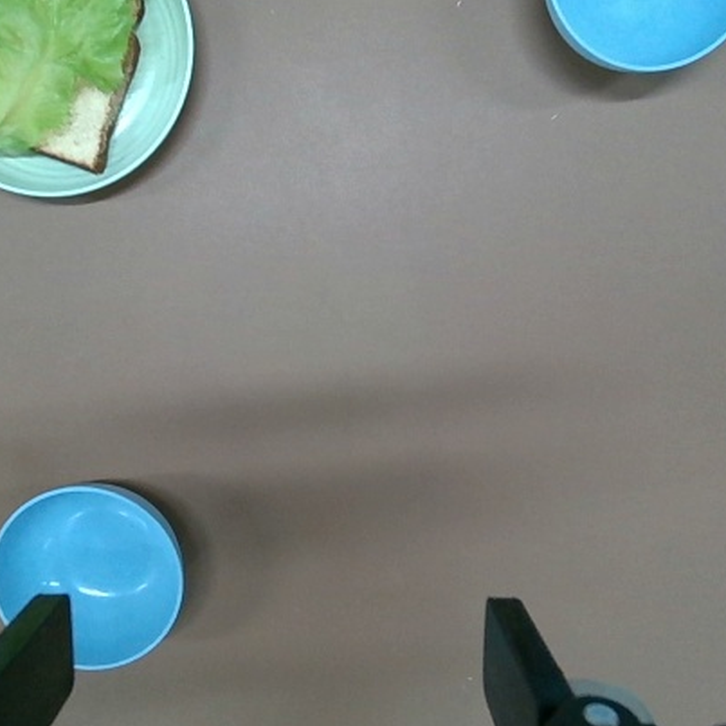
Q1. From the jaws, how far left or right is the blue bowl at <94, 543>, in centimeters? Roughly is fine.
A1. Something like 17 centimeters left.

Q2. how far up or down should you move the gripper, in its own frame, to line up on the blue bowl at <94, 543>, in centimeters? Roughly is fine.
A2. You'd move 12 centimeters down.

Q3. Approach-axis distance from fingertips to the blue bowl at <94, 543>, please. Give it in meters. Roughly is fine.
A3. 0.35 meters forward.

